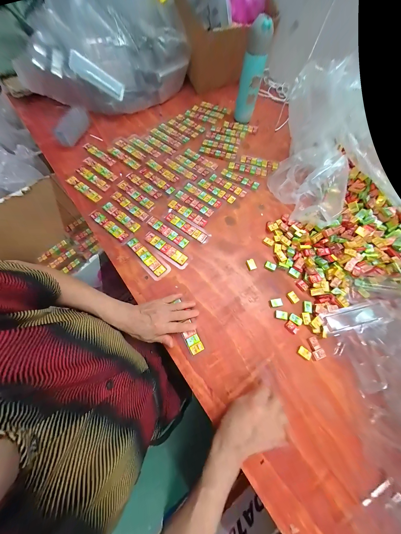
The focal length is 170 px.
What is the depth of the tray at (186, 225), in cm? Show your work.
Edges: (166, 215), (207, 240)
True span ≈ 12.4 cm
Apparent span = √((207 − 166)² + (240 − 215)²) = 48 px
Depth = focal length × true span ÷ apparent span = 170 × 12.4 ÷ 48 = 43.9 cm
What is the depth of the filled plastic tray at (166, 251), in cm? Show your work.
Edges: (145, 235), (186, 264)
True span ≈ 12.2 cm
Apparent span = √((186 − 145)² + (264 − 235)²) = 50 px
Depth = focal length × true span ÷ apparent span = 170 × 12.2 ÷ 50 = 41.5 cm
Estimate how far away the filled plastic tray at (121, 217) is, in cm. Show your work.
Edges: (104, 204), (137, 230)
True span ≈ 10.8 cm
Apparent span = √((137 − 104)² + (230 − 204)²) = 42 px
Depth = focal length × true span ÷ apparent span = 170 × 10.8 ÷ 42 = 43.7 cm
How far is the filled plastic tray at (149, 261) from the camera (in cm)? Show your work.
Edges: (128, 241), (164, 276)
True span ≈ 12.0 cm
Apparent span = √((164 − 128)² + (276 − 241)²) = 50 px
Depth = focal length × true span ÷ apparent span = 170 × 12.0 ÷ 50 = 40.8 cm
